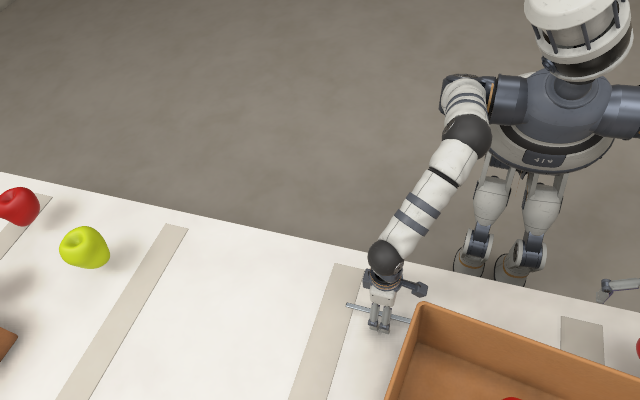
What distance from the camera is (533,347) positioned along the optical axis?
0.684m

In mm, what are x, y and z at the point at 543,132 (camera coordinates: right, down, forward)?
(520, -157, 966)

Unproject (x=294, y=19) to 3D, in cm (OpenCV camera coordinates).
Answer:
(-19.9, -141.2, 324.6)

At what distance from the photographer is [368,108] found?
252.6 centimetres

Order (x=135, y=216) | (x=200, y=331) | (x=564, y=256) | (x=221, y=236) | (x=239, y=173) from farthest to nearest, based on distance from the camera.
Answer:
(x=239, y=173) > (x=564, y=256) > (x=135, y=216) > (x=221, y=236) > (x=200, y=331)

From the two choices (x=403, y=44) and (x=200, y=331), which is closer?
(x=200, y=331)

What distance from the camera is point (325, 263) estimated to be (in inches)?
41.82

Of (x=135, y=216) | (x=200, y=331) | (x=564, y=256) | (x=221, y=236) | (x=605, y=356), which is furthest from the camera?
(x=564, y=256)

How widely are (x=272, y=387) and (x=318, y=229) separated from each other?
1.190 m

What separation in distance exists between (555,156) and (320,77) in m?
1.975

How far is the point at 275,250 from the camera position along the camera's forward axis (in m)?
1.106

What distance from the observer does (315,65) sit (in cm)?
285.7

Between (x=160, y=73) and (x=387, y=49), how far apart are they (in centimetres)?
165.8

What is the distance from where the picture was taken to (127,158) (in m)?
2.565

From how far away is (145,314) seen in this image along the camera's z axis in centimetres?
104.9

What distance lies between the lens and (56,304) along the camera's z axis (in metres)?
1.103

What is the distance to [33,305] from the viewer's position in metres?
1.111

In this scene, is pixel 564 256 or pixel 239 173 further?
pixel 239 173

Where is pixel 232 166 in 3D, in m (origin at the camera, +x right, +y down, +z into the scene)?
(-0.506, -0.194, 2.398)

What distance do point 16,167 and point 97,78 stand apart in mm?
898

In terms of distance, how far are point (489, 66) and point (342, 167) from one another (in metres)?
1.189

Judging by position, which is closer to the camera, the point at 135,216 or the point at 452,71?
the point at 135,216

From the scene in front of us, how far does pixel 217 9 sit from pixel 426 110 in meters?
2.133
